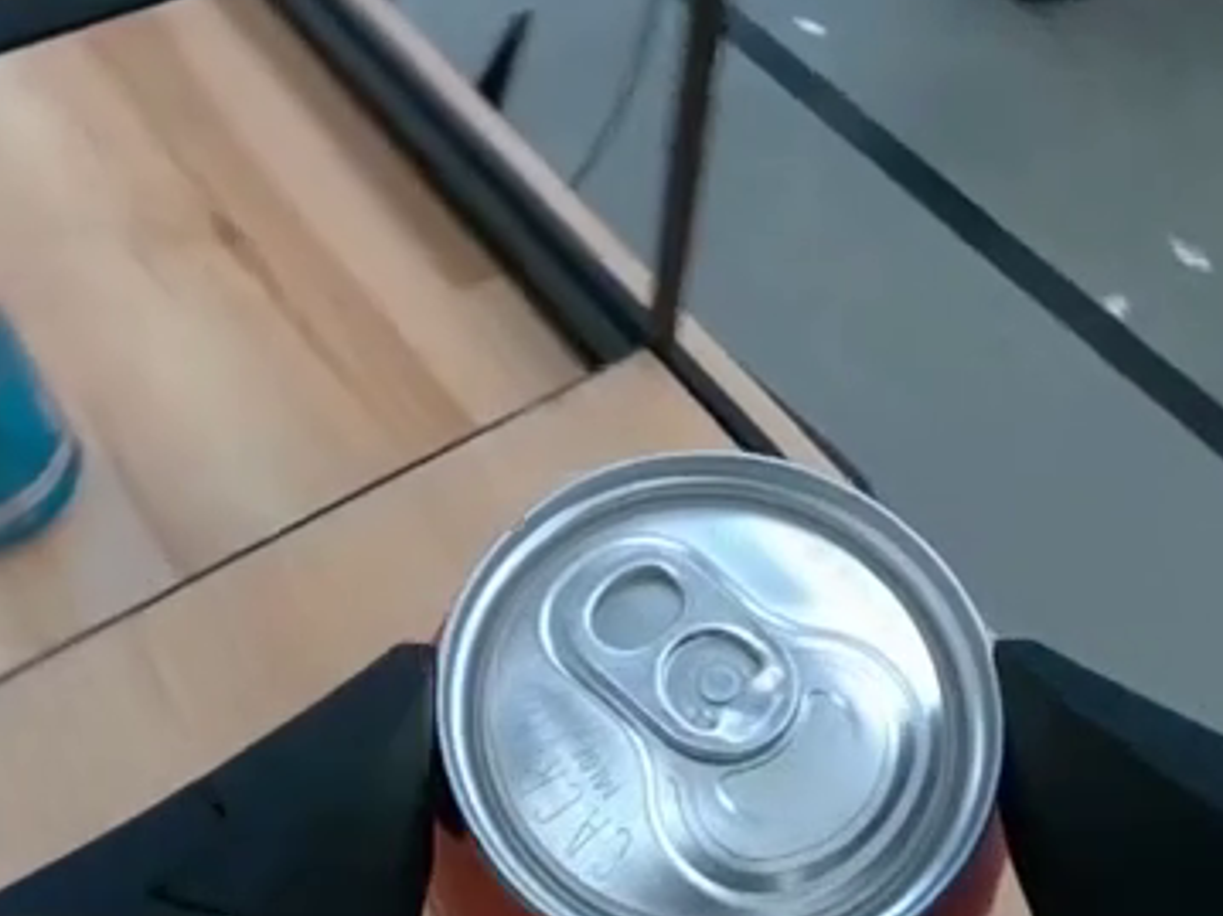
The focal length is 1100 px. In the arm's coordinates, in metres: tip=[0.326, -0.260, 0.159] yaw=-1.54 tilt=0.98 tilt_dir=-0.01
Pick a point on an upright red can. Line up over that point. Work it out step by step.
Upright red can: at (717, 771)
Where the gripper would land: (733, 680)
Error right in the image ≈ -0.002 m
Error up in the image ≈ -0.010 m
Image right, in the arm's axes = (cos(yaw), sin(yaw)) = (cos(-1.54), sin(-1.54)) = (0.031, -1.000)
Image up, in the arm's axes = (-sin(yaw), cos(yaw)) = (1.000, 0.031)
Move = error right × image right + error up × image up = -0.002 × (0.031, -1.000) + (-0.010) × (1.000, 0.031) = (-0.010, 0.002) m
Target = tip + move = (0.326, -0.260) + (-0.010, 0.002) = (0.316, -0.258) m
Length of the move = √((-0.010)² + 0.002²) = 0.010 m
Lined up to begin with (within 0.02 m)? 0.010 < 0.02, so yes
